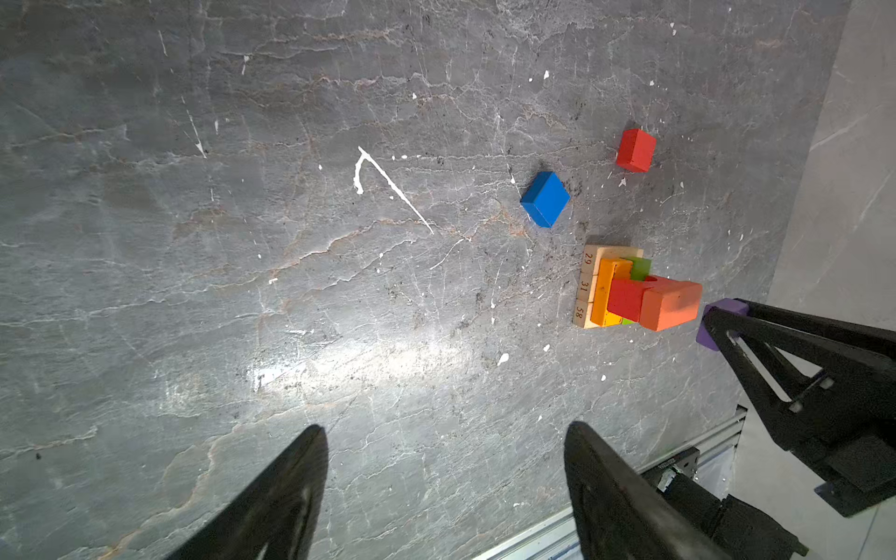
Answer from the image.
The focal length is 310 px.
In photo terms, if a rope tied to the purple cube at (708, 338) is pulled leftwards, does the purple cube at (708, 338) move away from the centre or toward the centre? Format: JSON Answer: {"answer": "toward the centre"}
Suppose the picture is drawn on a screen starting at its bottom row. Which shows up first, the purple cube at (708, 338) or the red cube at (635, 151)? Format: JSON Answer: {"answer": "the purple cube"}
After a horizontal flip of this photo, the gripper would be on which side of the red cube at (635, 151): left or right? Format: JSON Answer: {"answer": "right"}
